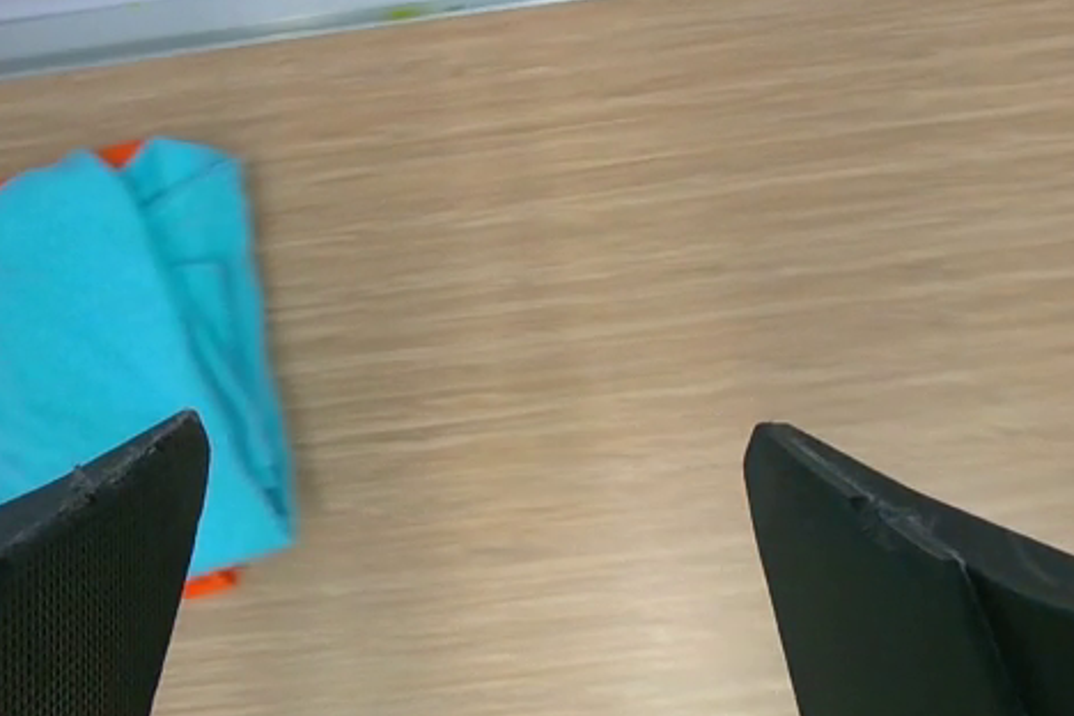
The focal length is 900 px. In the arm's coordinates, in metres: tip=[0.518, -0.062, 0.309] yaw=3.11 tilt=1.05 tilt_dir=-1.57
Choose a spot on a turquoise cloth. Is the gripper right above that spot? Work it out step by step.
Turquoise cloth: pixel (76, 306)
Spot straight below the gripper: (517, 469)
Offset right in the picture ~ -0.206 m
Offset up in the picture ~ 0.075 m
Picture right, in the arm's axes = (cos(yaw), sin(yaw)) = (cos(3.11), sin(3.11)) = (-1.000, 0.032)
Picture up, in the arm's axes = (-sin(yaw), cos(yaw)) = (-0.032, -1.000)
Move = offset right * picture right + offset up * picture up = -0.206 * (-1.000, 0.032) + 0.075 * (-0.032, -1.000) = (0.204, -0.082) m
Target = tip + move = (0.518, -0.062) + (0.204, -0.082) = (0.722, -0.144) m
Length of the move = sqrt(0.204**2 + (-0.082)**2) = 0.220 m
Lined up (within 0.02 m)? 0.220 >= 0.02, so no
